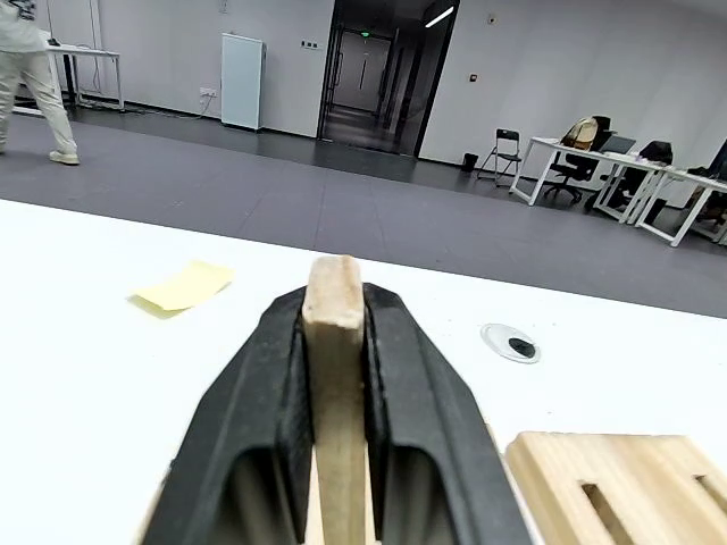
- How far is the short wooden crossbar at pixel x=336, y=341 from where the picture was taken? Use inches.
- 2.7 in
- Which one is less deep in the scene, the spot at x=521, y=374 or the spot at x=715, y=517?
- the spot at x=715, y=517
- Pick the farther one: the spot at x=216, y=345 or the spot at x=175, y=278.
- the spot at x=175, y=278
- Is the spot at x=51, y=494 less than 3 in away from where the picture was taken?
- no
- Estimate depth: the spot at x=215, y=323. Use inches.
- 12.2 in
